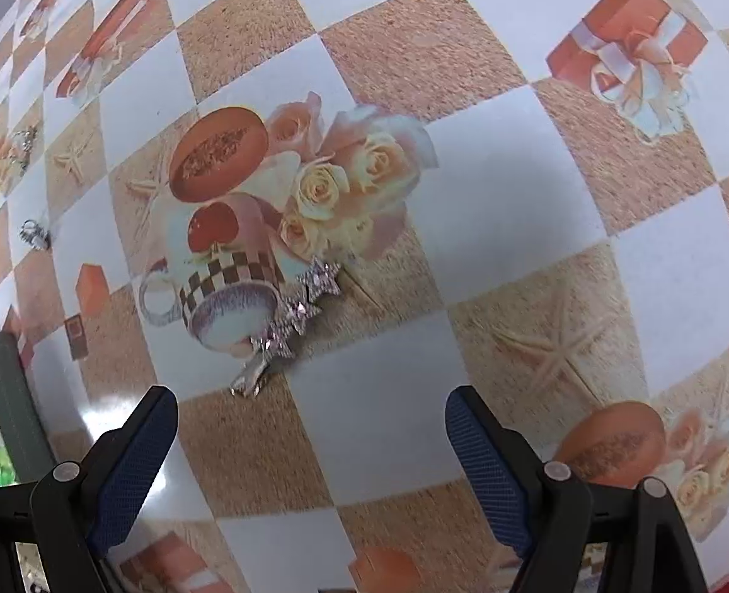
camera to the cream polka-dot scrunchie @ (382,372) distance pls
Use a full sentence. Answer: There isn't a cream polka-dot scrunchie in this view.
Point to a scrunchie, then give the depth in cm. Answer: I don't see any scrunchie in this image.
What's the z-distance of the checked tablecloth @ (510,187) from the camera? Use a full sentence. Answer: The depth at the checked tablecloth @ (510,187) is 12.7 cm.
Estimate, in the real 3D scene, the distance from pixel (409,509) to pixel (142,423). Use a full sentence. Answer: Taking depth into account, pixel (409,509) and pixel (142,423) are 10.6 cm apart.
